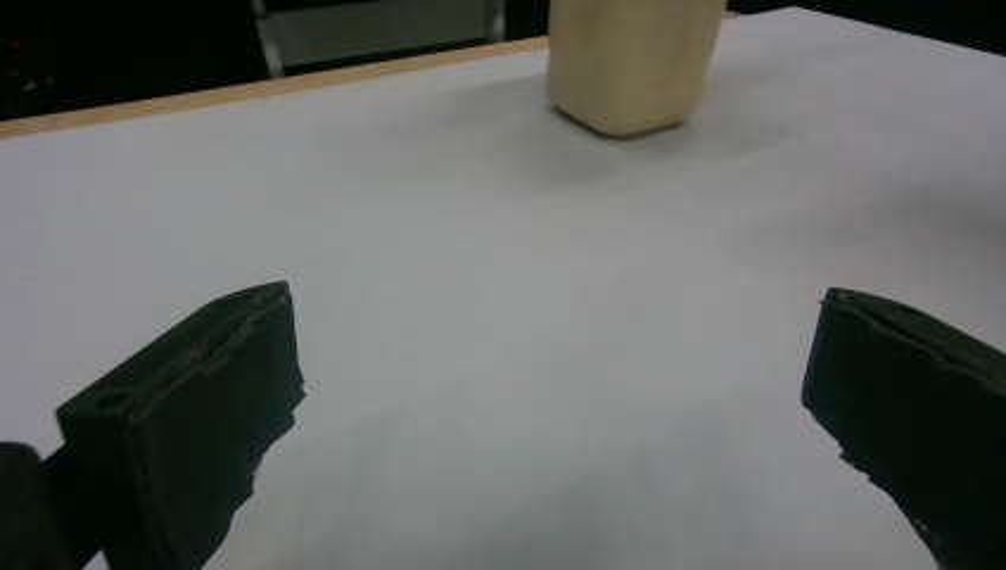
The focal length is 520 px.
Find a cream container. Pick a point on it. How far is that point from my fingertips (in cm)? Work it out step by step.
Where the fingertips would meet: at (546, 319), depth: about 11.4 cm
Cream container: at (634, 58), depth: about 28.3 cm
Forward = object depth - fingertip depth = 28.3 - 11.4 = 16.9 cm
Right of the fingertips: about 6.3 cm
Down from the fingertips: about -13.3 cm
Straight-line distance = sqrt(forward^2 + right^2 + down^2) = sqrt(16.9^2 + 6.3^2 + (-13.3)^2) = 22.4 cm
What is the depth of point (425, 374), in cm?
17.8
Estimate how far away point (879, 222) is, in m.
0.25
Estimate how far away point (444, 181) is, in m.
0.28
